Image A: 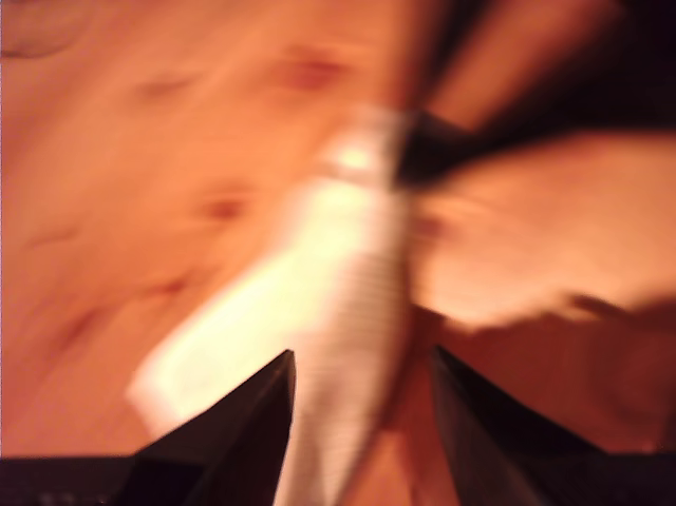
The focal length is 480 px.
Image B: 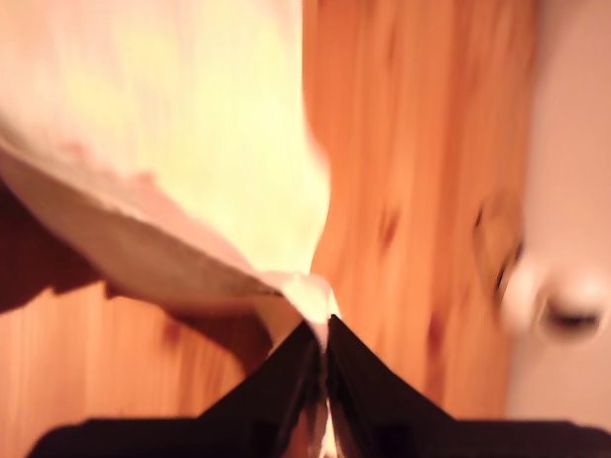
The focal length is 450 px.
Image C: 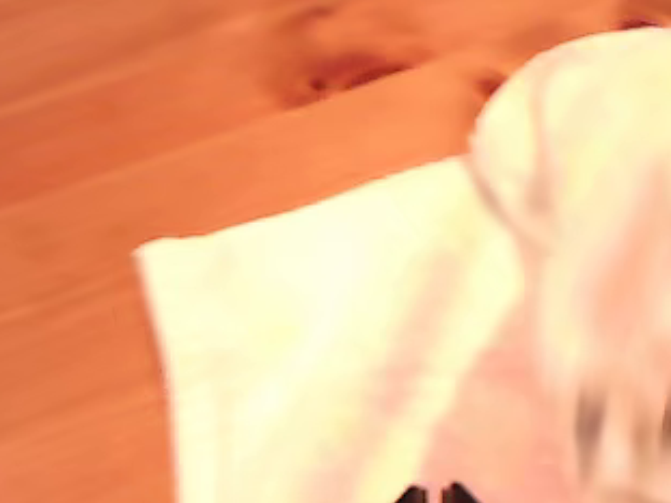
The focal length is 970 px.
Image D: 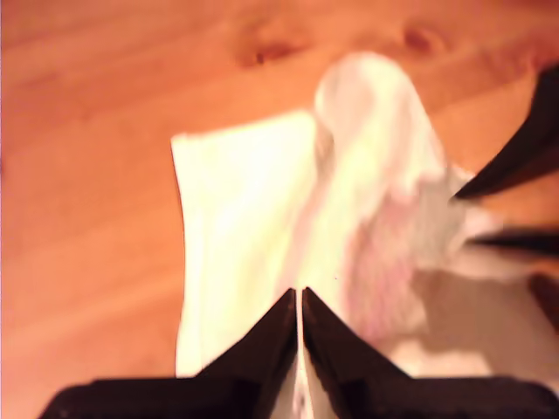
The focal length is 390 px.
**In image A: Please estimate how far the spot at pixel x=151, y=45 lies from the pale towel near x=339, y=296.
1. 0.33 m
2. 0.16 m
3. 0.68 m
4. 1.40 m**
1. 0.33 m

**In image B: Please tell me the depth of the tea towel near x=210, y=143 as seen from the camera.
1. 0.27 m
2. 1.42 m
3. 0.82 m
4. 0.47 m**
1. 0.27 m

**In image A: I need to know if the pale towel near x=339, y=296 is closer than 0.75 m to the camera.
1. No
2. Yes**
2. Yes

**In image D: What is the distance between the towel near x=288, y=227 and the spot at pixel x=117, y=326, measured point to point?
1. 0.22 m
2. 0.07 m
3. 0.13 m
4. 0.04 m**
3. 0.13 m

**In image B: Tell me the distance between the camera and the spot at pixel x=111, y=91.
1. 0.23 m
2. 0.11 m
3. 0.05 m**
1. 0.23 m

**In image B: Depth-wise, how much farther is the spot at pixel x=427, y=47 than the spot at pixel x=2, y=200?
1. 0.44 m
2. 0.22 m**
2. 0.22 m

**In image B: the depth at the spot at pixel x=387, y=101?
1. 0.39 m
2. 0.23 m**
1. 0.39 m

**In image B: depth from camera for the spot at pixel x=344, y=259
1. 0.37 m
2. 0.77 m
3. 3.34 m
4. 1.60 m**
1. 0.37 m

